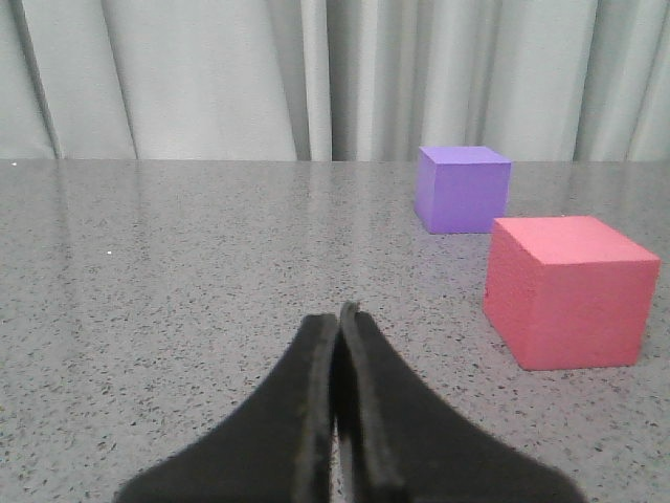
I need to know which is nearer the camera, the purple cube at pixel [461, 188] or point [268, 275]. It looks like point [268, 275] is nearer.
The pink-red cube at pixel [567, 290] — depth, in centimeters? 24.0 centimeters from the camera.
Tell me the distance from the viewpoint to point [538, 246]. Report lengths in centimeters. Looks like 25.3 centimeters.
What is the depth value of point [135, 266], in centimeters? It's roughly 36.1 centimeters from the lens.
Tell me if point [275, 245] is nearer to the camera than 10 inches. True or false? False
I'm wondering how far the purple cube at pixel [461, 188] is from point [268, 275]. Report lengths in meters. About 0.170 meters apart.
